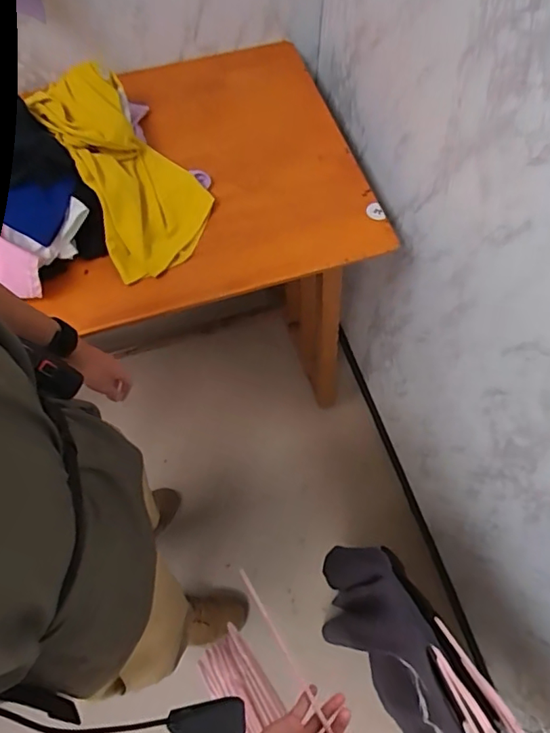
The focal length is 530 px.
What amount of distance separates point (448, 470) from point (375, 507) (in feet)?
0.994

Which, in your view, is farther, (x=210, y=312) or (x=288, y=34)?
(x=210, y=312)

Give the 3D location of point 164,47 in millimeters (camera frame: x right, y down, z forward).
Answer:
(-223, -643, 1064)

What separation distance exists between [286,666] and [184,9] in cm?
138.8

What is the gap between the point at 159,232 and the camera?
899mm

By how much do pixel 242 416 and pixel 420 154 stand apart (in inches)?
35.34

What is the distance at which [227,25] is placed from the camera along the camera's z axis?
1060 millimetres

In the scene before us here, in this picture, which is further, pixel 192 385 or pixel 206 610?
pixel 192 385

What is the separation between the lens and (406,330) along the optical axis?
1.114 metres

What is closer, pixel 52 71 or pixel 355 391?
pixel 52 71

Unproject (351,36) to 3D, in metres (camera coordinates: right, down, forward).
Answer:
(0.145, -0.630, 1.008)

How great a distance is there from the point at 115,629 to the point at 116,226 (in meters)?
0.604

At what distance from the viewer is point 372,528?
1.362 meters

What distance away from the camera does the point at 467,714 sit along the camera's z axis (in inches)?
25.00

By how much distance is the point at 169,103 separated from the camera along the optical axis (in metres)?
1.064

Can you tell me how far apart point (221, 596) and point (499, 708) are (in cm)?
83.3

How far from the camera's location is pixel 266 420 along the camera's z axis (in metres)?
1.546

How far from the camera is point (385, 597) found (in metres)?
0.795

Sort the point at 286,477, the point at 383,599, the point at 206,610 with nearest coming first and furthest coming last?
the point at 383,599
the point at 206,610
the point at 286,477

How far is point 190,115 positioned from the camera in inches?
41.46

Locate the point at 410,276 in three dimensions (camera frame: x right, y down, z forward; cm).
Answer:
(26.6, -17.8, 104.1)

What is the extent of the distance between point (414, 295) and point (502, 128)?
15.75 inches

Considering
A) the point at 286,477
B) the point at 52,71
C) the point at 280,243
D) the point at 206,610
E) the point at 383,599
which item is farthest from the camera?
the point at 286,477
